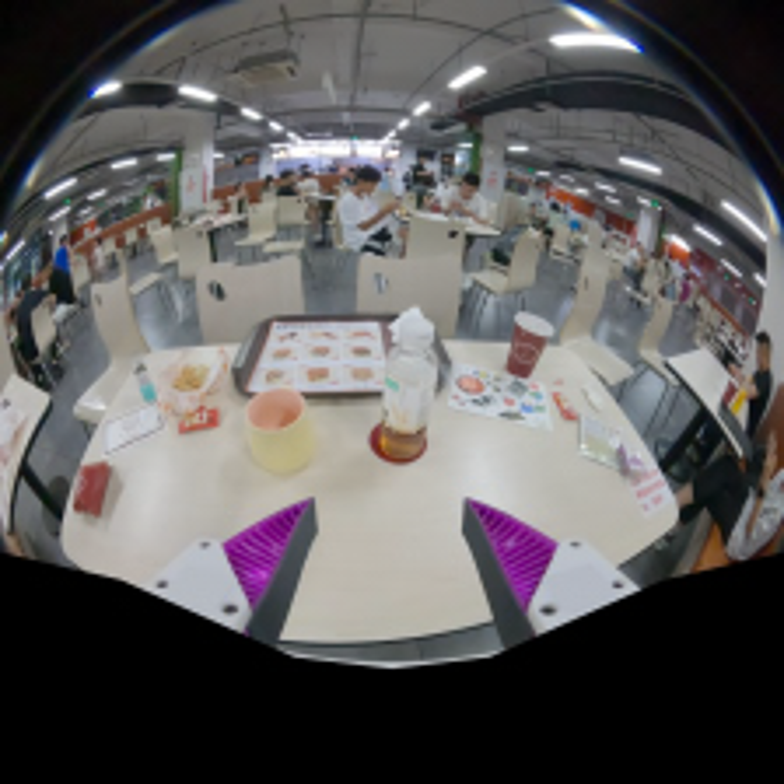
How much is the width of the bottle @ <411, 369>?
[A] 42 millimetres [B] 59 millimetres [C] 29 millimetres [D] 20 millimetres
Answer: B
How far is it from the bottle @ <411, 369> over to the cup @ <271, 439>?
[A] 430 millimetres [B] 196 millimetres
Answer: B
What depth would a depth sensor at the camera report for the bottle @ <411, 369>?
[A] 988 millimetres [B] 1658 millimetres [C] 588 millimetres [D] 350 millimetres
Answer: D
